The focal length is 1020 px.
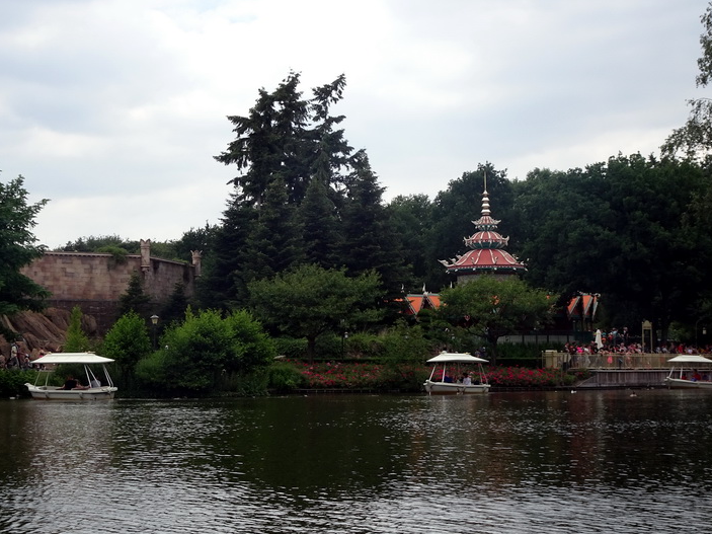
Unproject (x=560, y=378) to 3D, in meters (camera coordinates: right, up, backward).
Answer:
(10.15, -5.54, -51.40)

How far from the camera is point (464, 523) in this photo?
512 inches

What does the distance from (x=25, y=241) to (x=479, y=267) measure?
32.0 meters

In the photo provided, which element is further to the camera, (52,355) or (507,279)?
(507,279)

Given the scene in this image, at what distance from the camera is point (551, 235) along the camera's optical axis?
228 ft

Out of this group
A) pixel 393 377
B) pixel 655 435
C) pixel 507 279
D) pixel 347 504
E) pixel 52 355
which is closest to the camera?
pixel 347 504

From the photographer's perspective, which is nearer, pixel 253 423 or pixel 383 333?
pixel 253 423

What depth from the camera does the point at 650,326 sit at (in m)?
62.4

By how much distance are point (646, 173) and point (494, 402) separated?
104 feet

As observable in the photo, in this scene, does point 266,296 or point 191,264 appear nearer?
point 266,296

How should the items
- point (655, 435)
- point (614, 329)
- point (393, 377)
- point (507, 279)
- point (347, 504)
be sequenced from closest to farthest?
point (347, 504), point (655, 435), point (393, 377), point (507, 279), point (614, 329)

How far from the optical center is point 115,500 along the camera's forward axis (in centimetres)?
1473

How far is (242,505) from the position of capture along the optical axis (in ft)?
46.9

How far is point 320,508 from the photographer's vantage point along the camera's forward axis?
14.1 meters

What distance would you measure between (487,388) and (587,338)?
76.1ft

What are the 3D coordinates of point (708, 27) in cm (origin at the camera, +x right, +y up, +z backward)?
(1263, 858, -3738)

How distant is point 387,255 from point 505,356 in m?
8.99

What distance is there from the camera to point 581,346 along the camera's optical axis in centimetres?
6320

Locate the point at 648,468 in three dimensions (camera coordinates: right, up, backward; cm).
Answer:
(513, -354, -1824)

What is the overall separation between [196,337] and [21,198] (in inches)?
402

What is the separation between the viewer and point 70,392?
39.2 meters

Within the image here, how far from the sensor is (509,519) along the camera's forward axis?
13282 millimetres

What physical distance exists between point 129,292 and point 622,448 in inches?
1735
